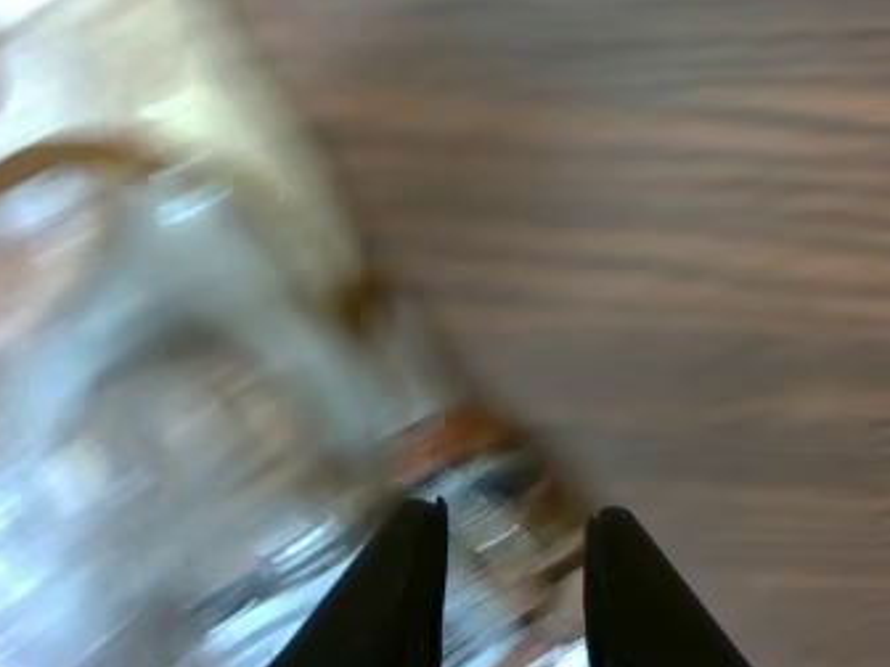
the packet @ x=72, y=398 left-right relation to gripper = left
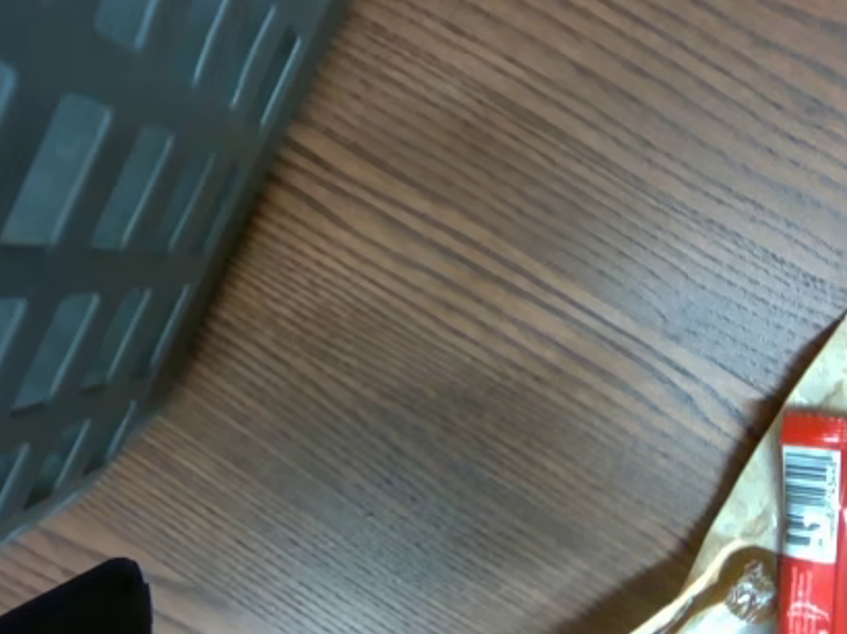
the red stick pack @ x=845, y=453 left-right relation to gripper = right
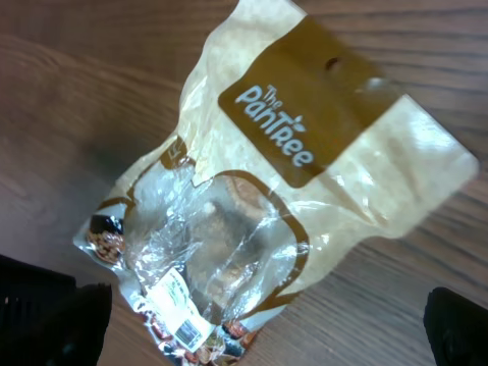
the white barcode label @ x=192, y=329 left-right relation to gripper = left
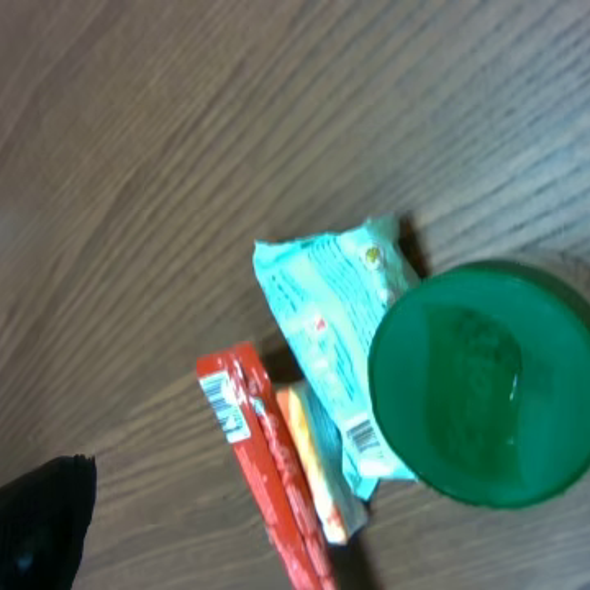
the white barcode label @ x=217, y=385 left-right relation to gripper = left
